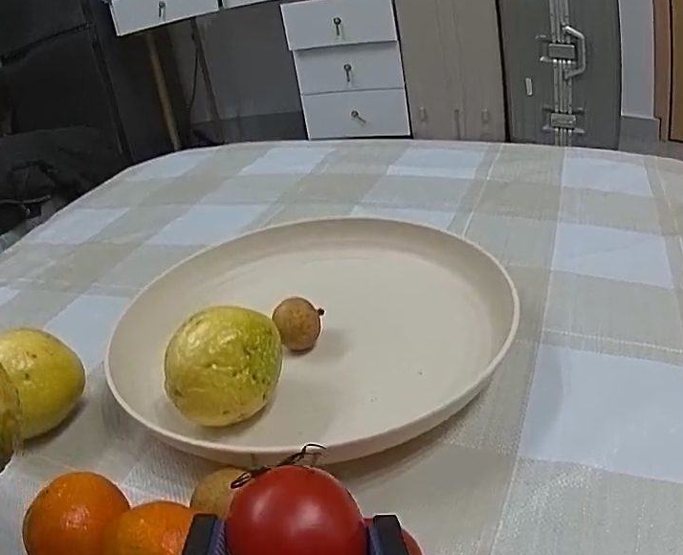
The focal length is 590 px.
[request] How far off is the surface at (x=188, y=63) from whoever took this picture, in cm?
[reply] roughly 249.9 centimeters
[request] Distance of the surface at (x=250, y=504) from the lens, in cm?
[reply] roughly 11.1 centimeters
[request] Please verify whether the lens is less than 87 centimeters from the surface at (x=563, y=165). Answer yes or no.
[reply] yes
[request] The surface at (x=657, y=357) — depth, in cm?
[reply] roughly 25.8 centimeters
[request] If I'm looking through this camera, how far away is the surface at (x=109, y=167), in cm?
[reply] roughly 105.2 centimeters
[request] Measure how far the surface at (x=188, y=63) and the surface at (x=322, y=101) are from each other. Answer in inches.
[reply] roughly 32.3 inches
